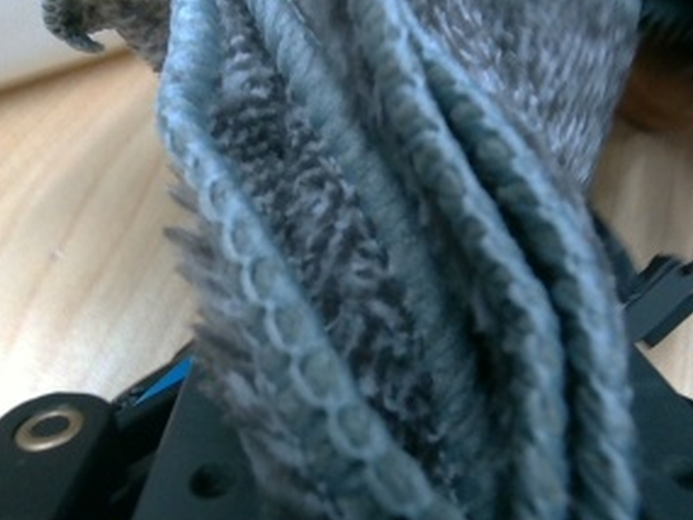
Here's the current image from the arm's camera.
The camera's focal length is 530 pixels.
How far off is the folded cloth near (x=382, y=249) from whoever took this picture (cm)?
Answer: 6.9 centimeters
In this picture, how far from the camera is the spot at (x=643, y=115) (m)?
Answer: 0.199 meters
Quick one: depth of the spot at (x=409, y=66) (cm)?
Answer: 6.6 centimeters
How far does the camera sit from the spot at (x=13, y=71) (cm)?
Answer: 16.6 centimeters
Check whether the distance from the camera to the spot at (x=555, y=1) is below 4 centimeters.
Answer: No
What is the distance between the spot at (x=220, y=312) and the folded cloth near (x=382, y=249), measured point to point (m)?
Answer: 0.022 meters
